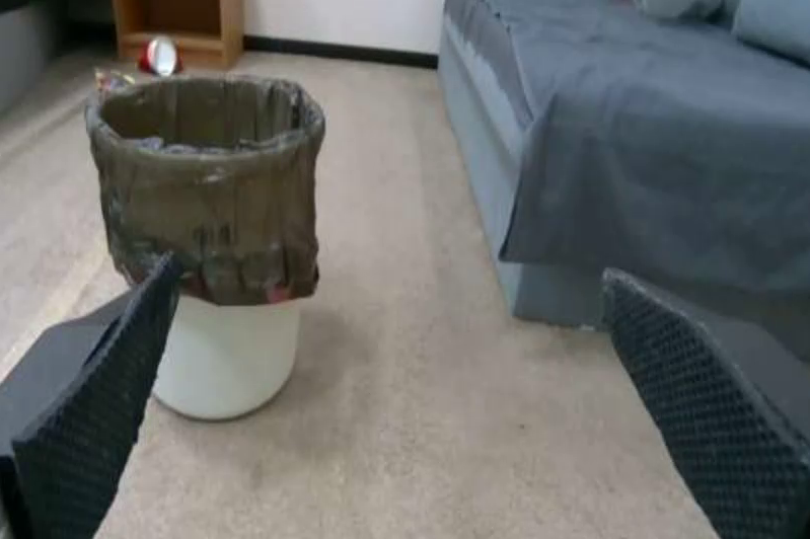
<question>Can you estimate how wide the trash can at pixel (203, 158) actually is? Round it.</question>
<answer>21 cm.</answer>
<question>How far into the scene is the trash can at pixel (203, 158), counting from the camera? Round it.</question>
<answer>45 cm.</answer>
